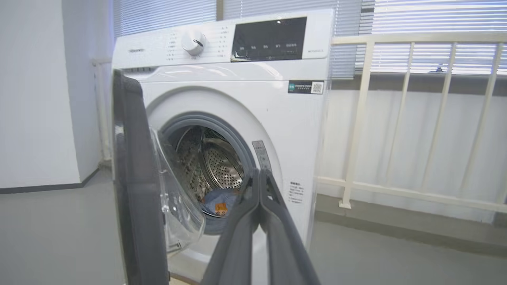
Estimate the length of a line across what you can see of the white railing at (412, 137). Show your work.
Actual span: about 80.3 cm
Opposite edges: (412, 33), (412, 198)
Span in pixels = 198 - 33 = 165 px
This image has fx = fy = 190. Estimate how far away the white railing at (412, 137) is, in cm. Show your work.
Distance = focal length * actual span / span in pixels = 190 * 80.3 / 165 = 92.5 cm
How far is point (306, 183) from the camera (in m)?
0.381
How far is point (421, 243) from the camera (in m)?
0.899
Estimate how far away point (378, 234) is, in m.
0.968
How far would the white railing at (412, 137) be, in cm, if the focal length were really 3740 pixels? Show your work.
Distance = focal length * actual span / span in pixels = 3740 * 80.3 / 165 = 1820.1 cm
